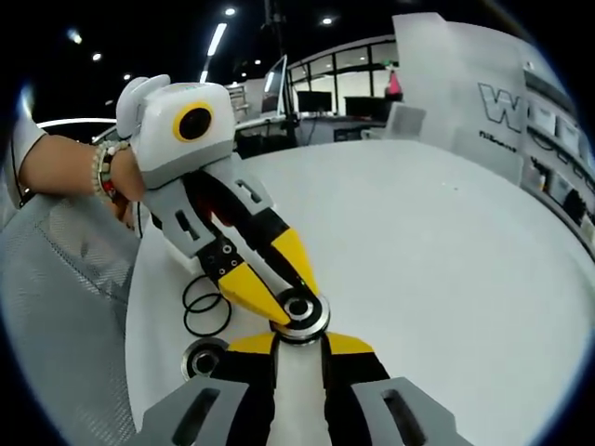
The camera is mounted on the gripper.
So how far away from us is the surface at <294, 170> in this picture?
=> About 42.1 centimetres.
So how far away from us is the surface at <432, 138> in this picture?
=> About 144.8 centimetres.
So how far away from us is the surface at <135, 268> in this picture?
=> About 19.1 centimetres.
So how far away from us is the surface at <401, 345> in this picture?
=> About 11.1 centimetres.
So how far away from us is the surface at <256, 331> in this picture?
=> About 13.2 centimetres.
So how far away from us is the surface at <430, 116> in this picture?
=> About 141.2 centimetres.
